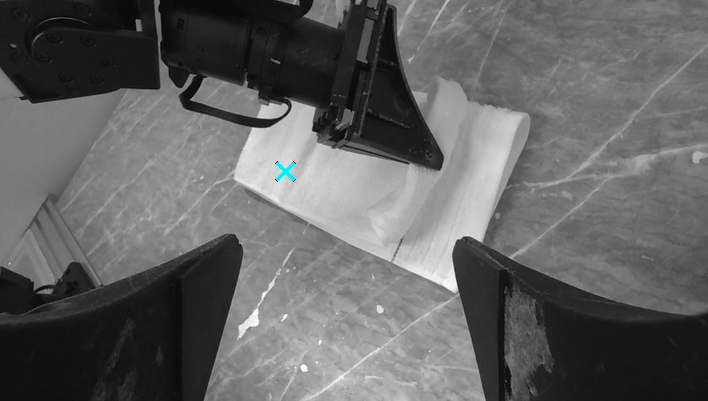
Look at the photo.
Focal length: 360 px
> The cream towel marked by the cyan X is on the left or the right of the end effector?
Left.
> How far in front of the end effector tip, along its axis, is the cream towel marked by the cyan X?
19.9 centimeters.
